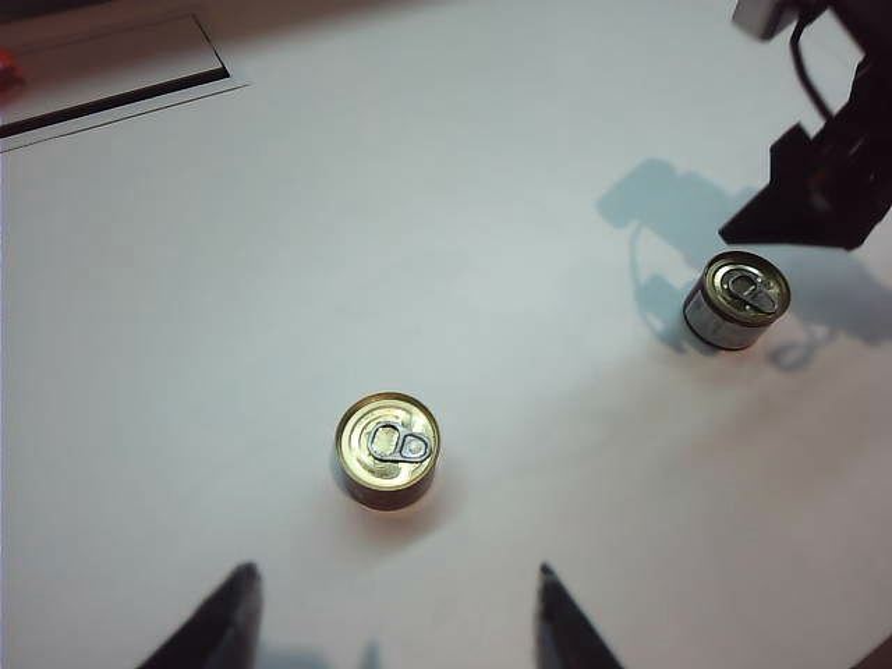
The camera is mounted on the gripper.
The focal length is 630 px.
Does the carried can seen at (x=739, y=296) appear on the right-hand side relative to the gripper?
yep
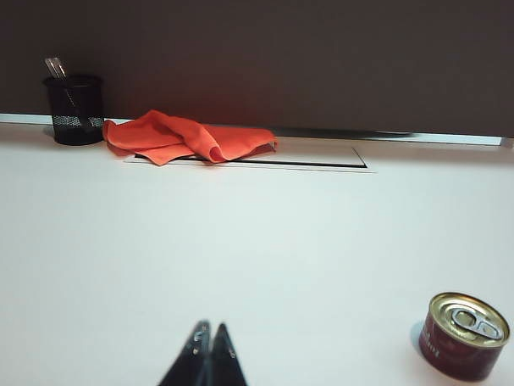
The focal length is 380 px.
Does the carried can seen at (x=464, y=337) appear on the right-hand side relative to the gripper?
yep
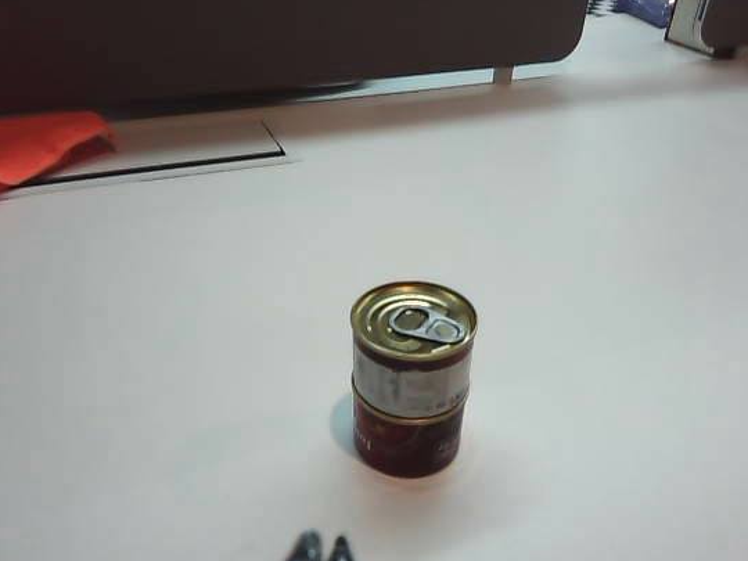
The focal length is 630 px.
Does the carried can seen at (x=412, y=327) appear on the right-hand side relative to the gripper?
yep
